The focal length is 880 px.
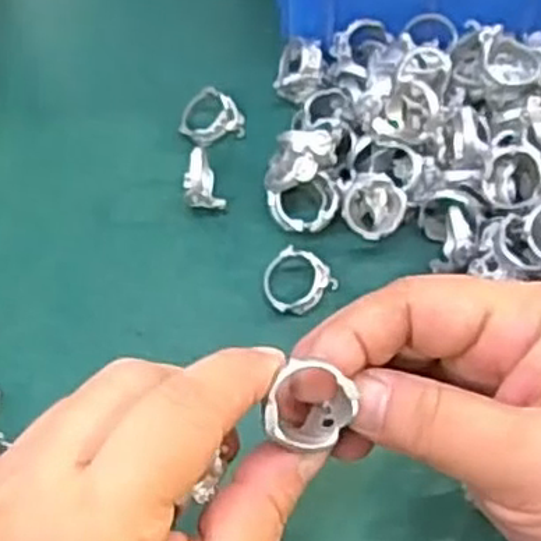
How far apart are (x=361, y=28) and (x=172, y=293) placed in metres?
0.152

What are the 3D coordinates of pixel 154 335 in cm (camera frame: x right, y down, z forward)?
(-4.8, 2.7, 35.8)

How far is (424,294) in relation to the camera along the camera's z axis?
0.232 meters

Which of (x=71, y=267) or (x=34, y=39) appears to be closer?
(x=71, y=267)

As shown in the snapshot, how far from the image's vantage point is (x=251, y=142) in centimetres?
41.6

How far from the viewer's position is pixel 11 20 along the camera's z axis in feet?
1.553

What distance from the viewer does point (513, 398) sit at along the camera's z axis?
229 mm

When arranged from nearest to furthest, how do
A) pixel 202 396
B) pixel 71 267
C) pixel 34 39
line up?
pixel 202 396
pixel 71 267
pixel 34 39

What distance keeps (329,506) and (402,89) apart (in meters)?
0.175

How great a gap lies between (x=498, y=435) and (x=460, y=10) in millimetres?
258

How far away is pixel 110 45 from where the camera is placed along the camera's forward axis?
0.455 m

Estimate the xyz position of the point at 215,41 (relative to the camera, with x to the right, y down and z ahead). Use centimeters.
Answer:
(-2.8, -11.4, 45.0)

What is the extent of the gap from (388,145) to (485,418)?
0.181m

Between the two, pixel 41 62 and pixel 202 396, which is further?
pixel 41 62

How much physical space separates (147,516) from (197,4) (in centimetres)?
33.6

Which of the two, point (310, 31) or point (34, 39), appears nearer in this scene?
point (310, 31)

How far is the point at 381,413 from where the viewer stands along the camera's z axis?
0.766 ft

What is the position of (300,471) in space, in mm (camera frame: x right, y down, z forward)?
(8, 53, 229)

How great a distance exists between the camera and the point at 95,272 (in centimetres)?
37.6

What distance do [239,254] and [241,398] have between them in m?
0.173

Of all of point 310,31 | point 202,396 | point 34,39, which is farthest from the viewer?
point 34,39

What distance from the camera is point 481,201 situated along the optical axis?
36.2 cm

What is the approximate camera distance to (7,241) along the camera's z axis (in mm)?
385
